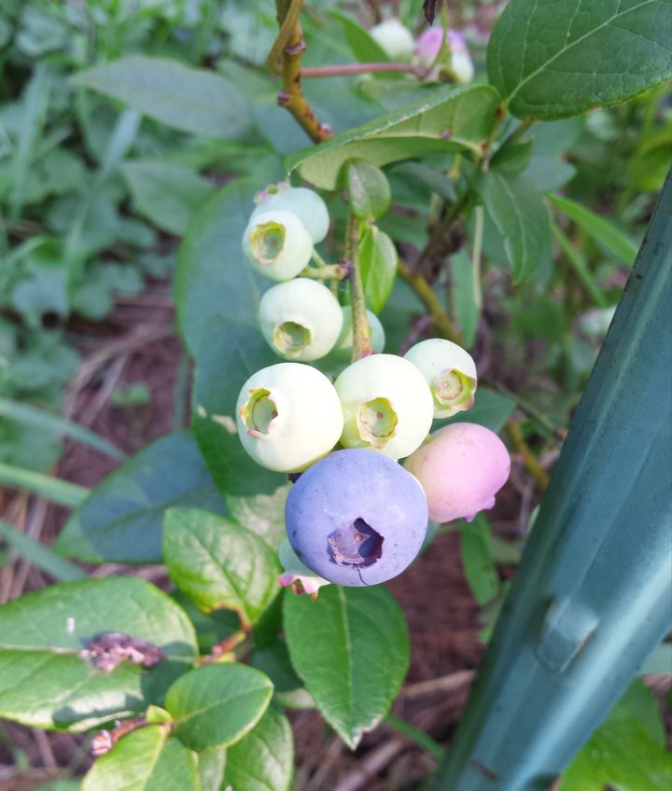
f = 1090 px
* **object length the cluster of blueberries at pixel x=354, y=419:** 4.7 cm
* **the green leaf at pixel x=405, y=135 depth estimate:** 14.9 cm
* **measured depth of the pale green unripe blueberry at pixel x=288, y=416:** 12.2 cm
* **the ripe purple blueberry at pixel x=356, y=519 aperture needed:** 1.6 cm
